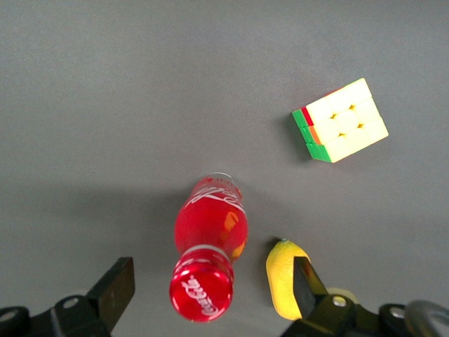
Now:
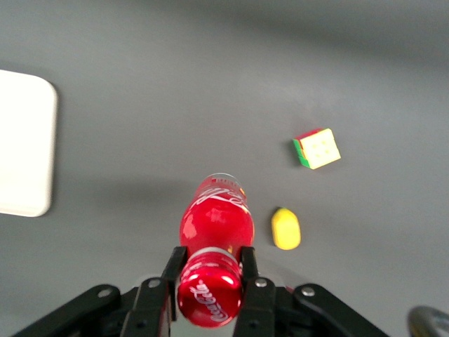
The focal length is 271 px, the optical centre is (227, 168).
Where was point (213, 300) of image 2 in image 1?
moved
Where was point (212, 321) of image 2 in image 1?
moved
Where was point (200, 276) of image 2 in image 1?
moved
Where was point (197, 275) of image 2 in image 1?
moved
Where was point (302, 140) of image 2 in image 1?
[309, 107]
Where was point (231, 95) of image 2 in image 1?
[171, 39]
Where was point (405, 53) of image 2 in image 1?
out of view
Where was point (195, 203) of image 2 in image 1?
moved
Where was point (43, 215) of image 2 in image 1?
out of view
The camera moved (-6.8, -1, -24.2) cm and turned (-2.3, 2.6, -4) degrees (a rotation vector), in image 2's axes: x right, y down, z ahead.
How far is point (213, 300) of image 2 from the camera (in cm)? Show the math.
Same point in image 1: it moved, so can't triangulate
Estimated depth ~ 11.5 cm
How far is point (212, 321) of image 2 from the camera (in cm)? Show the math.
Same point in image 1: it moved, so can't triangulate
Estimated depth ~ 11.6 cm
